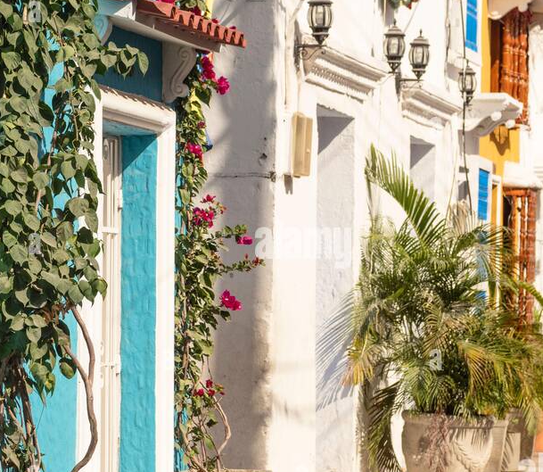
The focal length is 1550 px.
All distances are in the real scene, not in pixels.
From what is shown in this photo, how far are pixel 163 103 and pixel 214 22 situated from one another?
21.6 inches

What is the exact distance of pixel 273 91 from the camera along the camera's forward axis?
11064mm

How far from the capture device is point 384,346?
1343 cm

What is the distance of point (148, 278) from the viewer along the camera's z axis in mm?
8818

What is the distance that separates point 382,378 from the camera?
45.1 ft

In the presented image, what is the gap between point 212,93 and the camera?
36.0 feet

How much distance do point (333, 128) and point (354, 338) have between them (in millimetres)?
1802

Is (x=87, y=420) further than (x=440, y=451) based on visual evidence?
No

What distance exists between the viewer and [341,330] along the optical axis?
43.2 ft

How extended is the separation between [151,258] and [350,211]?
4640 mm

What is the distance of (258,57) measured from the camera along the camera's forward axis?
11113mm

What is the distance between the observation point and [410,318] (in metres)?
13.4

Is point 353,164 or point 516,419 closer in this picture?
point 353,164

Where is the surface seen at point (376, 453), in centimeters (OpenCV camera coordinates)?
(92, 191, 1357)

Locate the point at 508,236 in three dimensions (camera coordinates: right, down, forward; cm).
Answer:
(257, 1, 1679)

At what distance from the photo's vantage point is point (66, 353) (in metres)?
6.91

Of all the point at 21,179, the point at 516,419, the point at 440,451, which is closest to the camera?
the point at 21,179

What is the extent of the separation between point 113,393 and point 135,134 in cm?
147

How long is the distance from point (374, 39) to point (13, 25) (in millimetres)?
7422

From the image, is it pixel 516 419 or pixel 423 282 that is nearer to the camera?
pixel 423 282

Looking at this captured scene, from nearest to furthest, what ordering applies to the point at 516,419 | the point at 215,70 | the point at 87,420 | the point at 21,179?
the point at 21,179 < the point at 87,420 < the point at 215,70 < the point at 516,419

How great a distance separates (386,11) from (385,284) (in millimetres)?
2630

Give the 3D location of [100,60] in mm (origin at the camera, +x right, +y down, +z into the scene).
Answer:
(-796, -817, 7270)
